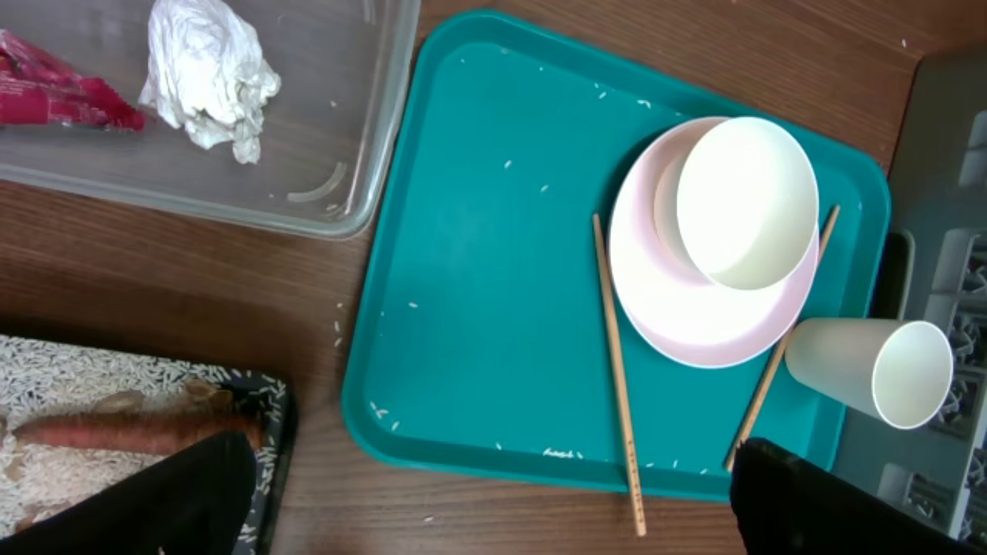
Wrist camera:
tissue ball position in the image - (207, 70)
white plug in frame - No.
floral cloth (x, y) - Not in view.
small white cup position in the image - (872, 370)
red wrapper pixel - (54, 93)
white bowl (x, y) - (747, 202)
